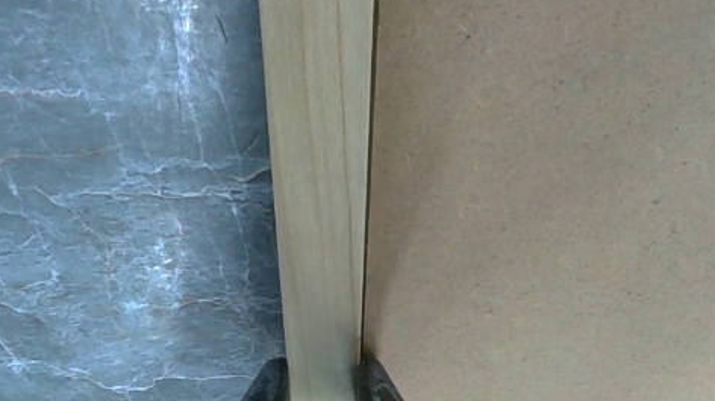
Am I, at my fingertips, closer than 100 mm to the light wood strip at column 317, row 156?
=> yes
